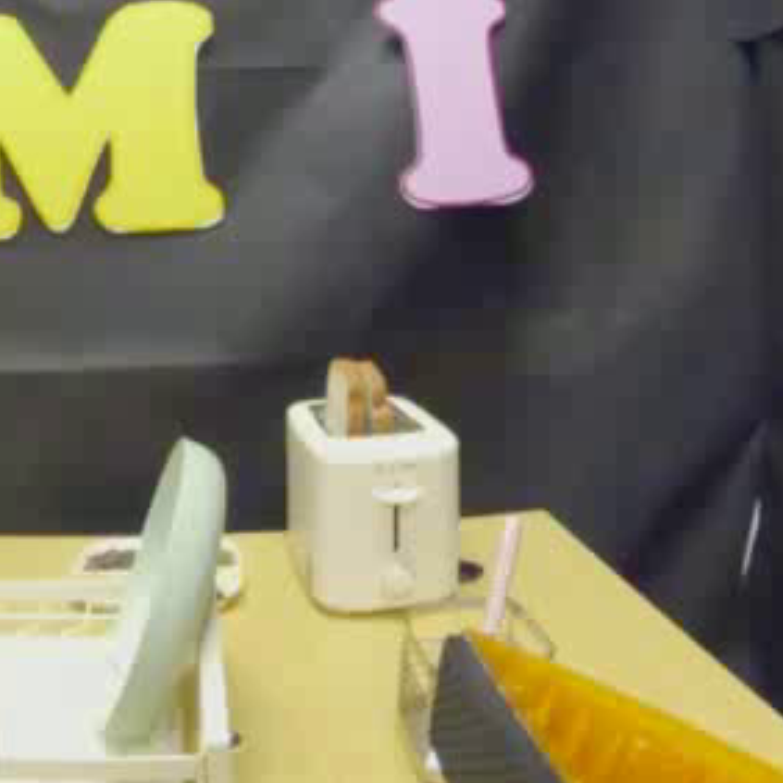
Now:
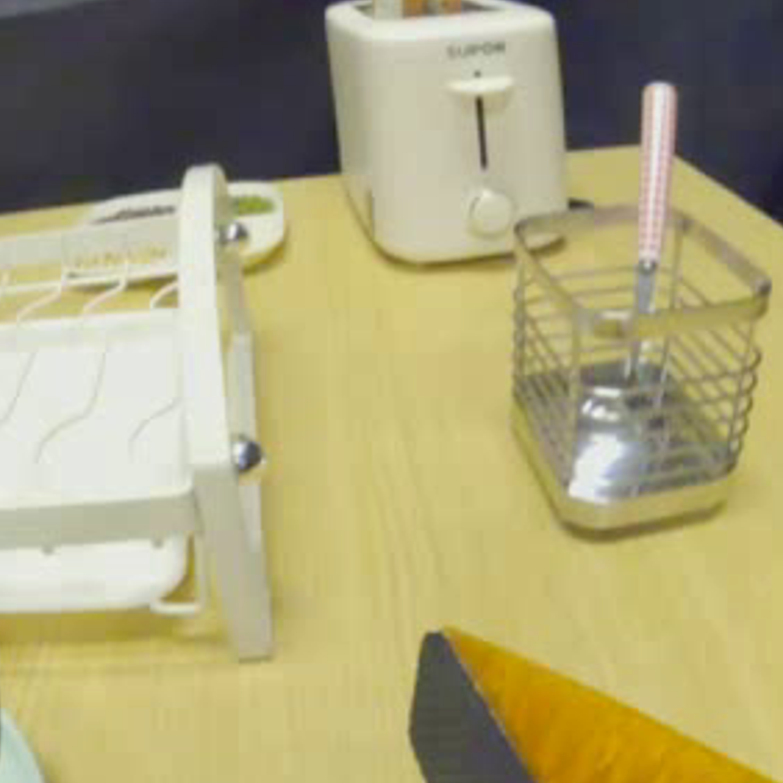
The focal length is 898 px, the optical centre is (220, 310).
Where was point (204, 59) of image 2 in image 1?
[182, 422]
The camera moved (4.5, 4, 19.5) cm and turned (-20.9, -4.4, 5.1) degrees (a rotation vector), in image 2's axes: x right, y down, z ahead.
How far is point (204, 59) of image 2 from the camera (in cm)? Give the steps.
Same point in image 1: (182, 422)
Lens distortion: too large to triangulate
Depth by eye ≈ 78.0 cm
